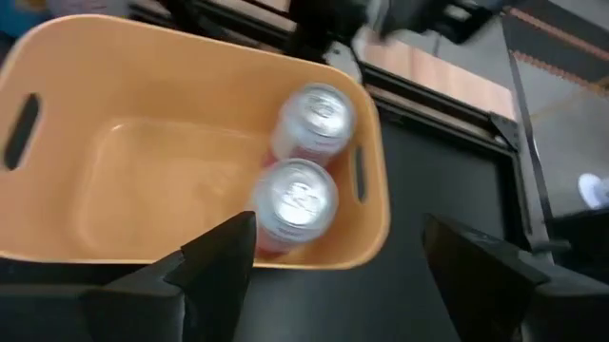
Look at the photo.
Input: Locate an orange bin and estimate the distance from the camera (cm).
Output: x=86, y=190, 29.0 centimetres
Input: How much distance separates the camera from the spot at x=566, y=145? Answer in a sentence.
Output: From the viewpoint of this photo, the spot at x=566, y=145 is 219.5 centimetres away.
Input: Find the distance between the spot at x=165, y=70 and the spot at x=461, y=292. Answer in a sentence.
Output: The estimated distance from the spot at x=461, y=292 to the spot at x=165, y=70 is 30.0 centimetres.
